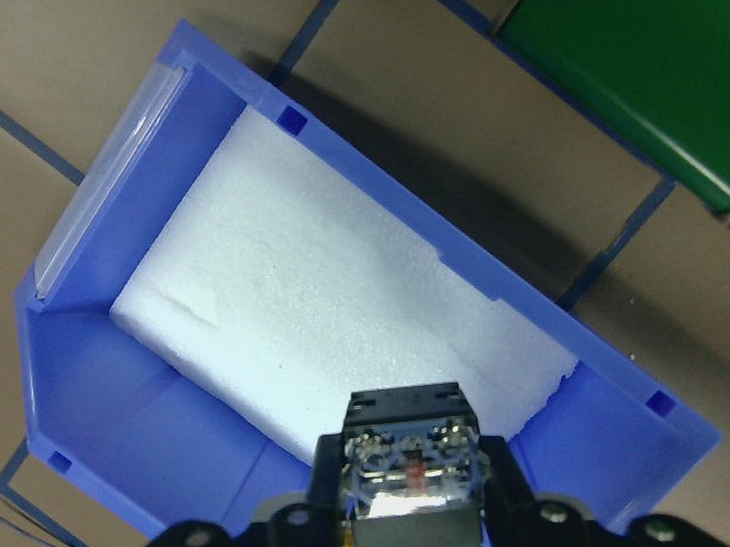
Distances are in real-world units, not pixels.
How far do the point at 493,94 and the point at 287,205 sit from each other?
14.8 cm

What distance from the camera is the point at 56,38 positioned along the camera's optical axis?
36.3 cm

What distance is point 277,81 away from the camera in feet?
1.160

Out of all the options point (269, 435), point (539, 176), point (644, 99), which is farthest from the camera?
point (269, 435)

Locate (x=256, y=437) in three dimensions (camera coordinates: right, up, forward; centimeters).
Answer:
(-7.4, -11.3, 36.9)

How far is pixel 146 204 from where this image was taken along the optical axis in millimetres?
322

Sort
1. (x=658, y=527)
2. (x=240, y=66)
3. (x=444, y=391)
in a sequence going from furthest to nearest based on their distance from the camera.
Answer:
(x=240, y=66) → (x=444, y=391) → (x=658, y=527)

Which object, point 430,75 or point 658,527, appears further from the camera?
point 430,75

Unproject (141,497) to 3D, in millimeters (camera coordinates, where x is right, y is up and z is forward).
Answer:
(-119, -120, 287)

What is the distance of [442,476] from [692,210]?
0.283 m

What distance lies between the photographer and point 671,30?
0.897 ft

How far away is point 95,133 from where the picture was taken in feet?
1.214

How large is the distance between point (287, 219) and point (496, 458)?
23.1 cm

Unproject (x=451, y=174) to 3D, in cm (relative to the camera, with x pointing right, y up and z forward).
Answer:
(5.7, 6.5, 35.0)

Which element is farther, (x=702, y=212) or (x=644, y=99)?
(x=702, y=212)

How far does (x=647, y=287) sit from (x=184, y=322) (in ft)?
0.996

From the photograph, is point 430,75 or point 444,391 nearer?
point 444,391

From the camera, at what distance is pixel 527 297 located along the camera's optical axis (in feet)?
0.789

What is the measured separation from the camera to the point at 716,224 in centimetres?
33.2

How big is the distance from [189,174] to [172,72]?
78 mm

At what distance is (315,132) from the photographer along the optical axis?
241 mm

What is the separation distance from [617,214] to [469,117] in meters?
0.112

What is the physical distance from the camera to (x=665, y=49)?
0.901 feet
